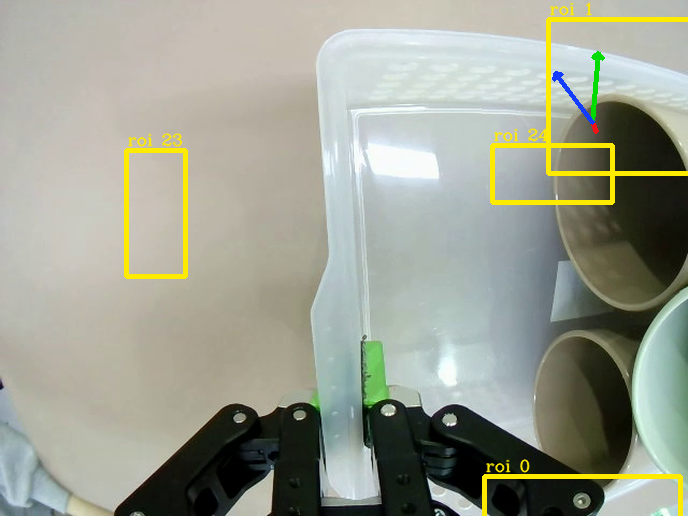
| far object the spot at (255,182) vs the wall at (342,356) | the spot at (255,182) |
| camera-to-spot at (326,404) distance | 11.3 cm |
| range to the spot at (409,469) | 8.4 cm |
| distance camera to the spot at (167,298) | 24.2 cm |
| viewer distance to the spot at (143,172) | 21.9 cm |
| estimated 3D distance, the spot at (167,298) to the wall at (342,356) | 17.2 cm |
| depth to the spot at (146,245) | 23.3 cm |
